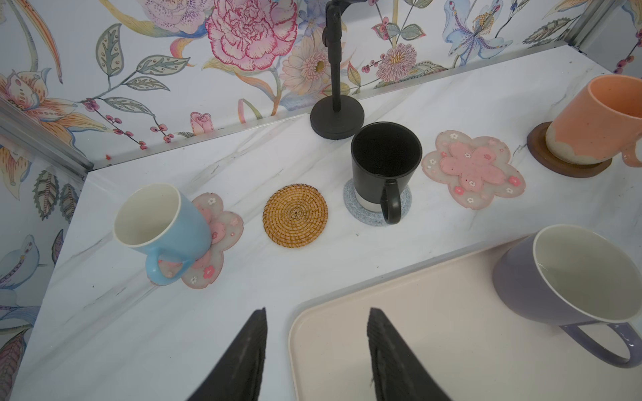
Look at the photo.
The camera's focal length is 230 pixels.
the rattan coaster at (295, 212) from gripper fingertips	28cm
the grey-blue coaster at (368, 218) along-axis offset from the fingertips	24cm
L/R of the pink flower coaster at (466, 163) w.r.t. gripper	Right
gripper advance needed to reach the light blue cup at (148, 224)	20cm
the black mug at (386, 146) lateral displacement from the fingertips	11cm to the right
